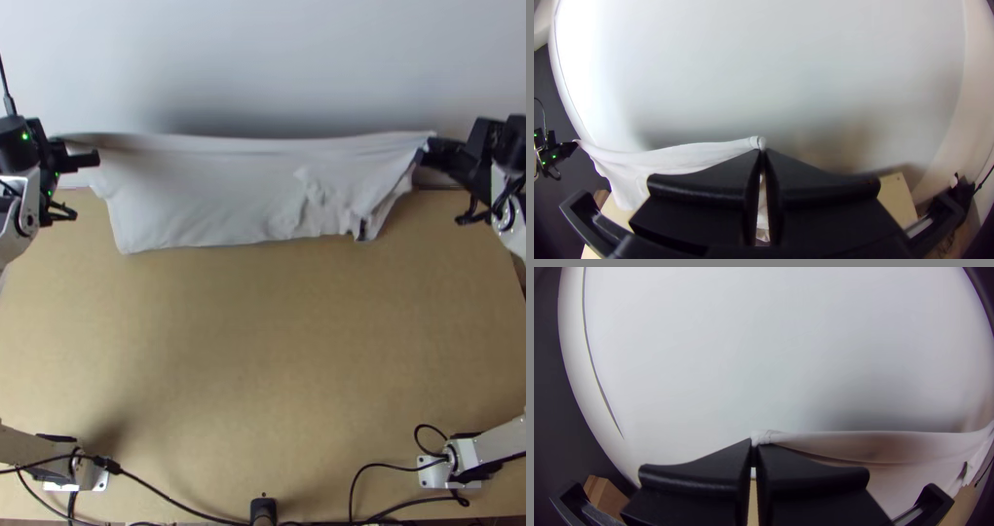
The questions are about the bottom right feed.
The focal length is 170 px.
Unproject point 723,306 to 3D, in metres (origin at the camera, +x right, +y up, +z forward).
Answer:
(-0.051, 0.156, 0.249)

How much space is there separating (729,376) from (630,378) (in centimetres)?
30.8

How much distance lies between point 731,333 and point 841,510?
283 mm

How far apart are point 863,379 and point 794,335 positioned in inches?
5.97

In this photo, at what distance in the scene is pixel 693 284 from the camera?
235mm

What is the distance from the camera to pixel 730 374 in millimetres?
308

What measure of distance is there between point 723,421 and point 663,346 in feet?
0.701

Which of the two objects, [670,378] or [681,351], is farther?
[670,378]

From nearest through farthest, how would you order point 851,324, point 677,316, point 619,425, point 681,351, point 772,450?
point 772,450
point 851,324
point 677,316
point 681,351
point 619,425

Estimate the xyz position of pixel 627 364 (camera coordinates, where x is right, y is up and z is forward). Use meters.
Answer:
(-0.351, 0.093, 0.355)

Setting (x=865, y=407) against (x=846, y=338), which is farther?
(x=865, y=407)

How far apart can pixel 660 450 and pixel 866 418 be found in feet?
2.037

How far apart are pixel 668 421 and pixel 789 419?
31.9 centimetres

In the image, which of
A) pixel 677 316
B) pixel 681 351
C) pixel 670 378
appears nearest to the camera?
pixel 677 316

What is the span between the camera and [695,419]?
383 mm

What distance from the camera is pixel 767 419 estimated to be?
339mm

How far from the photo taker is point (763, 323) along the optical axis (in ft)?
0.823

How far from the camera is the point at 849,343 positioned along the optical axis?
0.233 m

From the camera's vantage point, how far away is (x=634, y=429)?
0.488 m

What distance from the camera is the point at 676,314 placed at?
0.269m

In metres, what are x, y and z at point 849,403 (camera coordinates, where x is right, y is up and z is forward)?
(0.187, -0.010, 0.285)

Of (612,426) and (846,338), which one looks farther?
(612,426)

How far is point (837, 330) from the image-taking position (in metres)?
0.229
